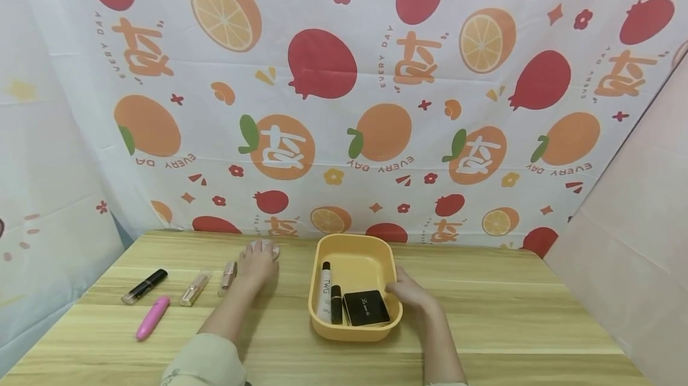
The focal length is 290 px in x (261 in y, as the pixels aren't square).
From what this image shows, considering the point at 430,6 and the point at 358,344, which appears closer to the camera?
the point at 430,6

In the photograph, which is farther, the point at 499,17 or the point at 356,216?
the point at 356,216

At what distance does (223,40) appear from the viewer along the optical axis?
438 millimetres

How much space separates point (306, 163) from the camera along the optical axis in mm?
585

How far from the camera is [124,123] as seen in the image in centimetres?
52.2

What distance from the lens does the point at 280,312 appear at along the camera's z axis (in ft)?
1.752

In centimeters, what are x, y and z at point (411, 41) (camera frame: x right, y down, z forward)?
(10.9, -27.2, 44.7)

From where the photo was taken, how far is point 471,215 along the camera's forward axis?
719 mm

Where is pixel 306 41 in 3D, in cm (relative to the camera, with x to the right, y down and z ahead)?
(-5.8, -26.2, 43.6)

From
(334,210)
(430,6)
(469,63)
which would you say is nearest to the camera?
(430,6)

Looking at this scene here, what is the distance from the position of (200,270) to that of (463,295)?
1.839 feet

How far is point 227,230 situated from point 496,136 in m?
0.659

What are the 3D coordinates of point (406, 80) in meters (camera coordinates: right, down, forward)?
(0.109, -0.217, 0.483)

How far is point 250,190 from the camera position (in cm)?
61.9

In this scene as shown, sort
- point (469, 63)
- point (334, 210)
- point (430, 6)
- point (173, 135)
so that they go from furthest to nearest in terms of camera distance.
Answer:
point (334, 210), point (173, 135), point (469, 63), point (430, 6)

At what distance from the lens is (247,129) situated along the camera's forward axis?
20.82 inches

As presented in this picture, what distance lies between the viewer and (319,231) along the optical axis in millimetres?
711

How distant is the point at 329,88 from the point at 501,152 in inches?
16.07

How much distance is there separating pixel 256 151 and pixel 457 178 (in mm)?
440

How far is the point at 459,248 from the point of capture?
0.763m

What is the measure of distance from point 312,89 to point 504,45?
336 mm

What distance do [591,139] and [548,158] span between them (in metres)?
0.092

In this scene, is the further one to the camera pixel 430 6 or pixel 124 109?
pixel 124 109
